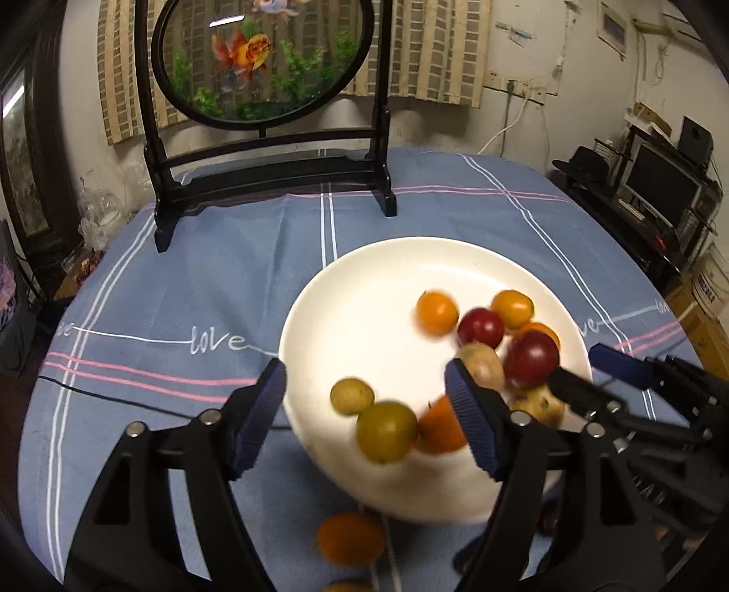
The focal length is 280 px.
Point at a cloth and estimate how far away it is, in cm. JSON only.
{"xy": [171, 329], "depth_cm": 22.5}
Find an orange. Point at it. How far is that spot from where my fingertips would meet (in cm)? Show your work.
Where the fingertips would meet: pixel (363, 362), depth ≈ 13.1 cm
Orange: pixel (436, 311), depth ≈ 21.1 cm
Forward = object depth - fingertip depth = 21.1 - 13.1 = 8.0 cm
Right of the fingertips ≈ 5.6 cm
Down from the fingertips ≈ -1.8 cm
Straight-line distance = √(forward² + right² + down²) = √(8.0² + 5.6² + (-1.8)²) = 9.9 cm
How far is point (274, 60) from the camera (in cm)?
25.9
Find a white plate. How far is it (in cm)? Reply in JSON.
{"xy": [350, 323], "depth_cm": 23.4}
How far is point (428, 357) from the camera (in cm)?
21.7
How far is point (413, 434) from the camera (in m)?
0.147
